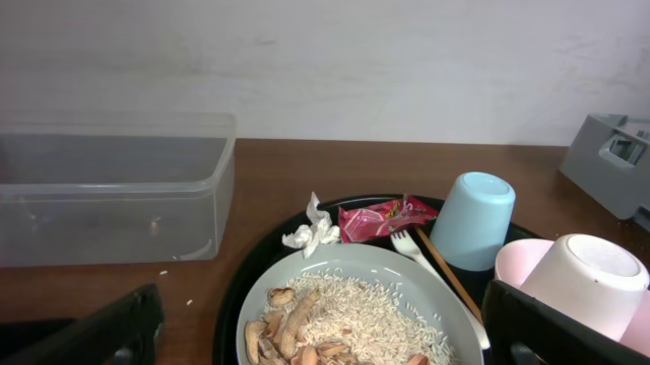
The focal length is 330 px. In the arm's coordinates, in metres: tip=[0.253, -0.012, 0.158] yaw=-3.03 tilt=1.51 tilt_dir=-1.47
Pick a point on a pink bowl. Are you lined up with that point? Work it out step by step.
Pink bowl: pixel (520, 266)
Going straight down, the gripper lands: below the image
Gap right in the image ~ 0.191 m
Gap up in the image ~ 0.160 m
Image right, in the arm's axes = (cos(yaw), sin(yaw)) = (cos(-3.03), sin(-3.03)) = (-0.994, -0.111)
Image up, in the arm's axes = (-sin(yaw), cos(yaw)) = (0.111, -0.994)
Move = gap right * image right + gap up * image up = 0.191 * (-0.994, -0.111) + 0.160 * (0.111, -0.994) = (-0.172, -0.180) m
New position = tip + move = (0.253, -0.012) + (-0.172, -0.180) = (0.081, -0.192) m
Distance to move = sqrt((-0.172)**2 + (-0.180)**2) = 0.249 m
Lined up (within 0.02 m)? 0.249 >= 0.02, so no
